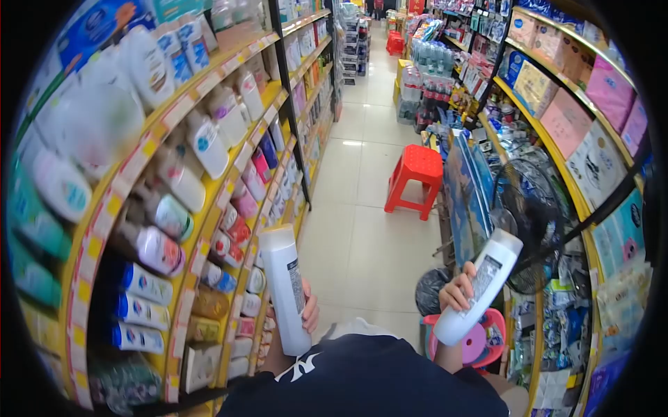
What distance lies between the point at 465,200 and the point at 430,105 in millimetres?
1327

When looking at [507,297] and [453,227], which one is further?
[453,227]

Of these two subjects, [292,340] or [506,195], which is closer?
[292,340]

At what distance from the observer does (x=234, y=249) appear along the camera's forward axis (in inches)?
25.23

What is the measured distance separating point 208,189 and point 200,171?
0.08 meters

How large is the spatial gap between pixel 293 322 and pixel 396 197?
1420mm

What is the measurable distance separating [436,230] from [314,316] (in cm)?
152.1

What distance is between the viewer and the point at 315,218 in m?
1.68

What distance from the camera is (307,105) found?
1186 mm

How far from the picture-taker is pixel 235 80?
525 millimetres

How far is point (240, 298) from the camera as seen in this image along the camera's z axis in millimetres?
644

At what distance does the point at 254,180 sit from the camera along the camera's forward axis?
74.4 centimetres

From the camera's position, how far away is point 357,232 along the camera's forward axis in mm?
1584

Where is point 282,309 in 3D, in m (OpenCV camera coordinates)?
(-0.067, 0.132, 0.266)

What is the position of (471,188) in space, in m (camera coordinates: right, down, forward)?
(0.781, -0.142, 1.001)

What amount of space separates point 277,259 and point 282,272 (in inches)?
0.74

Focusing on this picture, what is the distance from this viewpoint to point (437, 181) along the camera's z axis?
1236mm

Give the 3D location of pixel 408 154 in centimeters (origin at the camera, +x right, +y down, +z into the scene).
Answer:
(52.5, -39.9, 134.6)

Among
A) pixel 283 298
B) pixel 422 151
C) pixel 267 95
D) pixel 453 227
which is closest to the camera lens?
pixel 283 298

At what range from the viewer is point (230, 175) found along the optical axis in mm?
549

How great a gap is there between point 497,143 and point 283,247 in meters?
1.50

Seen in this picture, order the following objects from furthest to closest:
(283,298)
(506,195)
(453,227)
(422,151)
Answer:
(422,151), (453,227), (506,195), (283,298)

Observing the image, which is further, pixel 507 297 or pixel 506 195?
pixel 506 195
